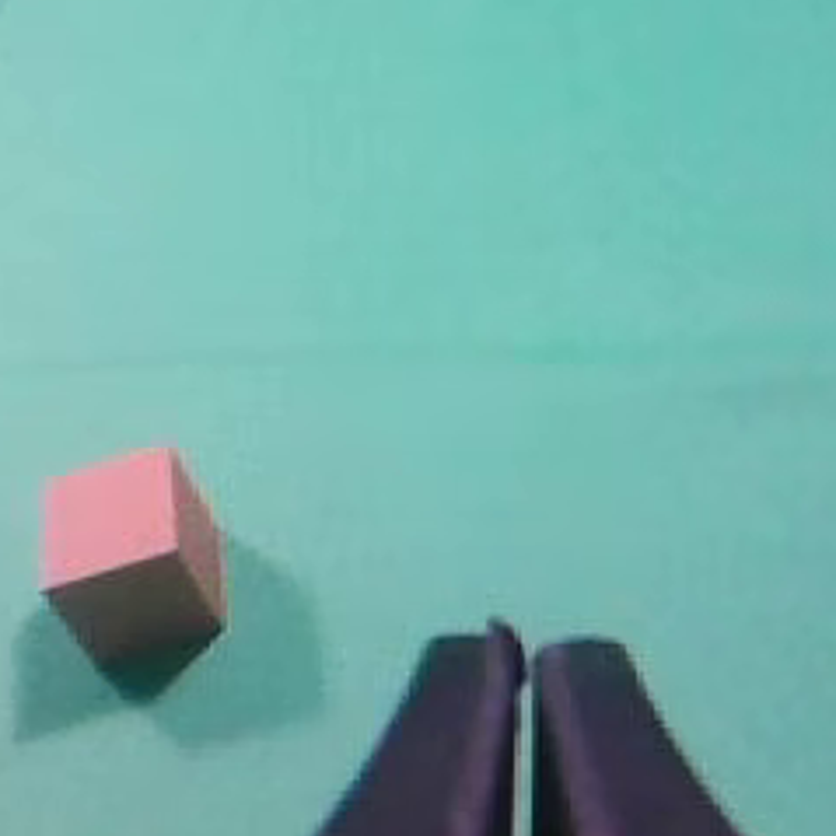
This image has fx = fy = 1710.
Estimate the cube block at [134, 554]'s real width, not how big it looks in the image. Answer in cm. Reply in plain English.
To grasp the cube block at [134, 554], the gripper must open about 3.9cm.
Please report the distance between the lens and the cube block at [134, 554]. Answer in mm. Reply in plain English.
The cube block at [134, 554] is at a depth of 355mm.
